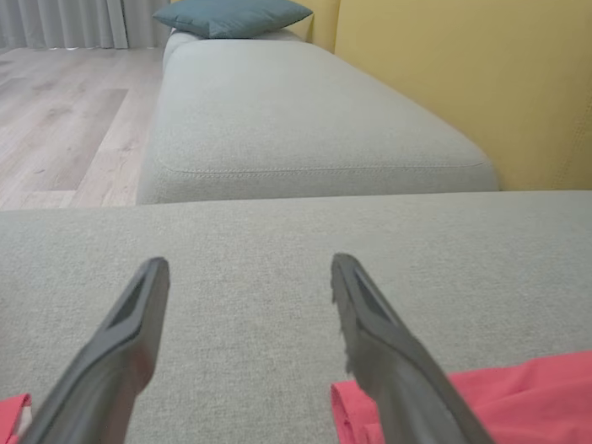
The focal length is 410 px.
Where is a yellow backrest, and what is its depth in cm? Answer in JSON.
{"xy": [583, 34], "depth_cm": 53.6}
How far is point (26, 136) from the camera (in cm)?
162.8
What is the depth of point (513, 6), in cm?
65.2
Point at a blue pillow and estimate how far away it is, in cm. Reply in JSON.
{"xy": [242, 13], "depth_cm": 154.4}
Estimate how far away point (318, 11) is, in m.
1.63
